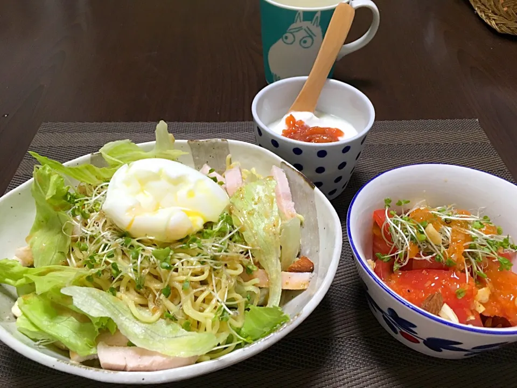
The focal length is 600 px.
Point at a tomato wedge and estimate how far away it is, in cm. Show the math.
Location: (436, 284)
Edge pixels: (390, 275), (473, 302)
Apparent size = √((473 - 390)² + (302 - 275)²) = 87 px
True size ≈ 5.1 cm
Depth = focal length × true size / apparent size = 600 × 5.1 / 87 = 35.2 cm
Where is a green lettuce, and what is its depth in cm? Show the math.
Location: (139, 329)
Edge pixels: (61, 290), (206, 352)
Apparent size = √((206 - 61)² + (352 - 290)²) = 158 px
True size ≈ 8.6 cm
Depth = focal length × true size / apparent size = 600 × 8.6 / 158 = 32.7 cm
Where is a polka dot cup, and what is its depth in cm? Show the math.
Location: (316, 155)
Edge pixels: (259, 92), (358, 159)
Apparent size = √((358 - 259)² + (159 - 92)²) = 120 px
True size ≈ 8.8 cm
Depth = focal length × true size / apparent size = 600 × 8.8 / 120 = 44.0 cm
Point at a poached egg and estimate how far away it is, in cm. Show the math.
Location: (162, 199)
Edge pixels: (106, 197), (228, 202)
Apparent size = √((228 - 106)² + (202 - 197)²) = 122 px
True size ≈ 7.5 cm
Depth = focal length × true size / apparent size = 600 × 7.5 / 122 = 36.9 cm
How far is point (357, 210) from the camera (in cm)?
37.0
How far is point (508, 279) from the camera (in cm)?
35.7
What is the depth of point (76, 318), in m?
0.345
